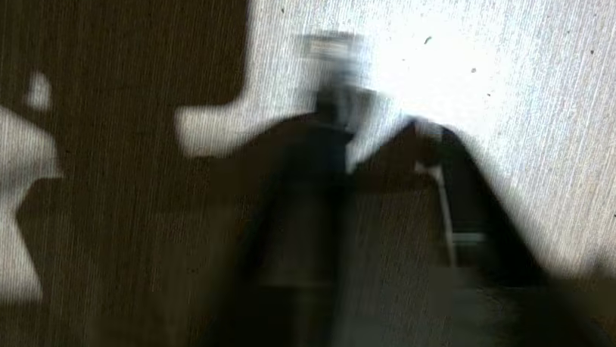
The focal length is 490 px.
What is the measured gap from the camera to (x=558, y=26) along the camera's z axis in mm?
129

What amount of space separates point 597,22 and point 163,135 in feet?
0.399

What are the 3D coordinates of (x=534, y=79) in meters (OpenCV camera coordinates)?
(0.063, -0.026, 0.132)

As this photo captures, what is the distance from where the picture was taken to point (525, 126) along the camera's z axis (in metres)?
0.136

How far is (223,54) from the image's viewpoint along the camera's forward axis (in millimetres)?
128

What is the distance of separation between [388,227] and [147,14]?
8.3 cm

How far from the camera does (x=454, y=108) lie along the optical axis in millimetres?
133

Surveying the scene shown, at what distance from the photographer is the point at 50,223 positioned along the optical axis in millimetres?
138

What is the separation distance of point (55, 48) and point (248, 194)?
61 mm

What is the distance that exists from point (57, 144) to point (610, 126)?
15.3cm

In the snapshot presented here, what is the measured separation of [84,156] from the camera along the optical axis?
0.133m

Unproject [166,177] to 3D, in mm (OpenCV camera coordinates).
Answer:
(-38, 1, 136)

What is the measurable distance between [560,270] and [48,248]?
0.490 ft

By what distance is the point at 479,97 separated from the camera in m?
0.133

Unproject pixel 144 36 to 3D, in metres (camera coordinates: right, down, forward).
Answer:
(-0.041, -0.035, 0.126)

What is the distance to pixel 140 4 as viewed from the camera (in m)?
0.124

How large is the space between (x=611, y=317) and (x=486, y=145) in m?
0.073

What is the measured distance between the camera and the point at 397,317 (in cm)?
13.9
